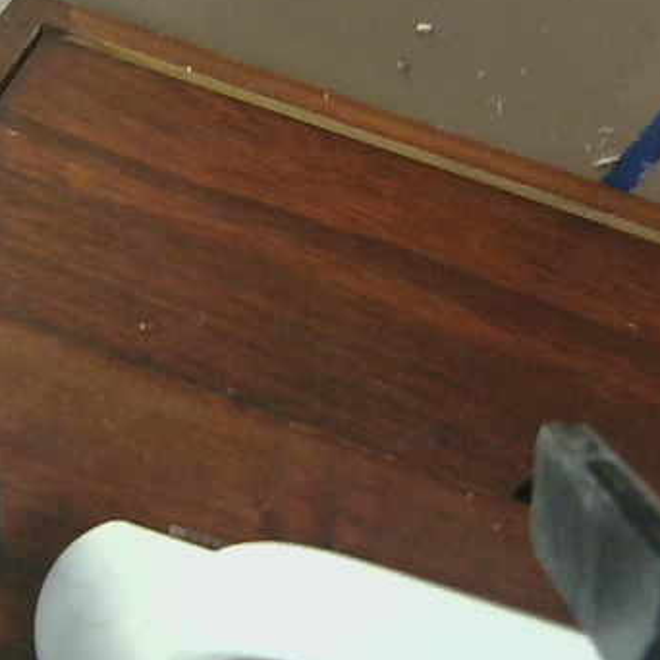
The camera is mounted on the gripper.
**please estimate depth for the white bar handle at <298, 614>
In inches, please. Roughly is fine. Use a full sentence.**
Seen from the camera, the white bar handle at <298, 614> lies at a depth of 7 inches.

